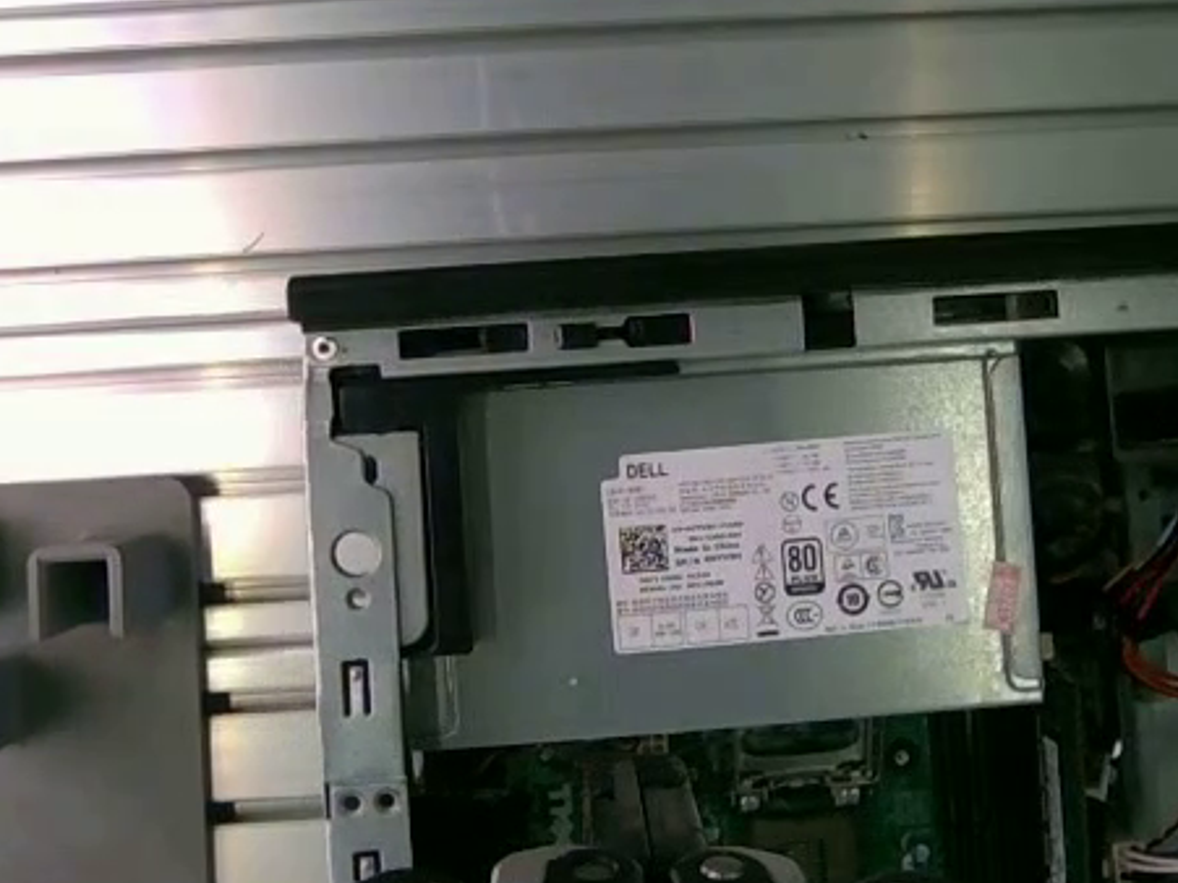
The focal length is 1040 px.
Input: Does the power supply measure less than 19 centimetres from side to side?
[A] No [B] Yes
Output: B
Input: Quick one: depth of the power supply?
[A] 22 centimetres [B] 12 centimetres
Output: A
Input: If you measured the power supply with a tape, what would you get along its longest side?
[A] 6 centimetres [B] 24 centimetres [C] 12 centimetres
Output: C
